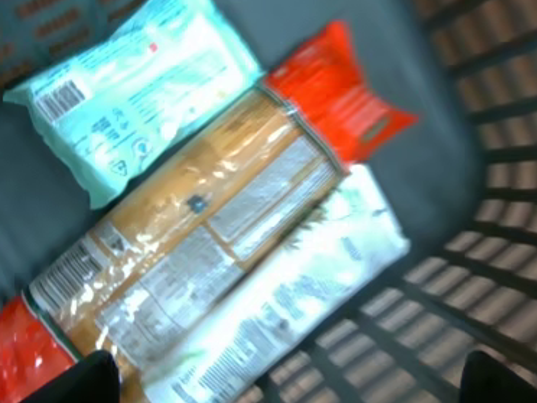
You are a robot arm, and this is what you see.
Should the camera swing left or right to carry the pale blue packet at (117, 101) away from the centre of the view? Answer: right
Seen from the wrist camera, if the arm fetches the pale blue packet at (117, 101) and brings it back to the gripper's starting point, is the trip out a move to the left? Answer: yes
